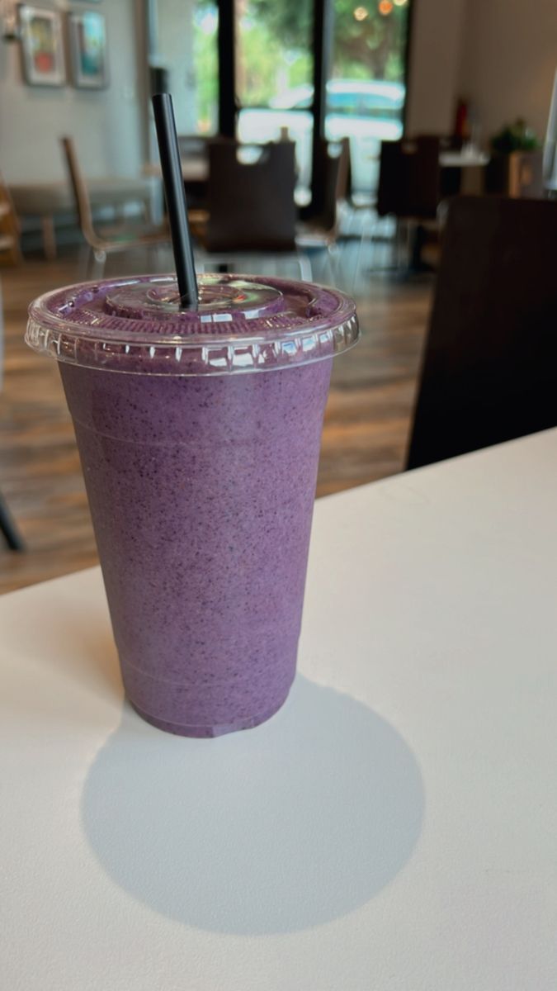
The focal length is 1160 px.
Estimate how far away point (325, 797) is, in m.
0.40
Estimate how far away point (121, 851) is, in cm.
38.3
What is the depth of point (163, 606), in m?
0.41
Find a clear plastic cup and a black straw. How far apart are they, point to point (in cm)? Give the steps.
Clear plastic cup: pixel (200, 476), depth ≈ 38.3 cm
Black straw: pixel (174, 198), depth ≈ 37.4 cm
Gap across the image ≈ 9.0 cm
Depth gap = 38.3 - 37.4 = 0.9 cm
Straight-line distance = sqrt(gap across the image^2 + depth gap^2) = sqrt(9.0^2 + 0.9^2) = 9.0 cm
